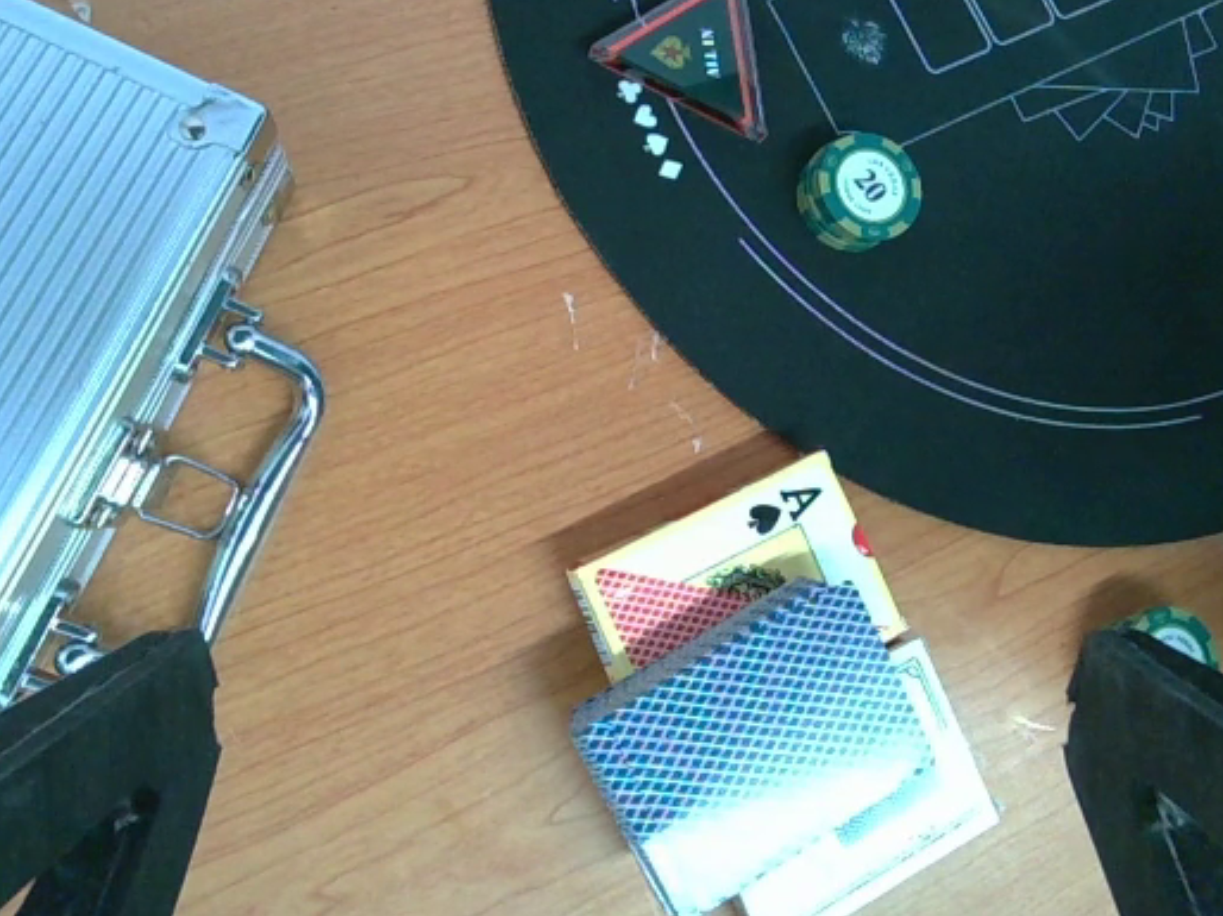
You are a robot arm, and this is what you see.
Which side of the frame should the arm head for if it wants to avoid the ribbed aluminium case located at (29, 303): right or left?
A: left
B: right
B
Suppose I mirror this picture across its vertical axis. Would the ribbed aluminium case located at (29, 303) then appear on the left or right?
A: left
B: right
B
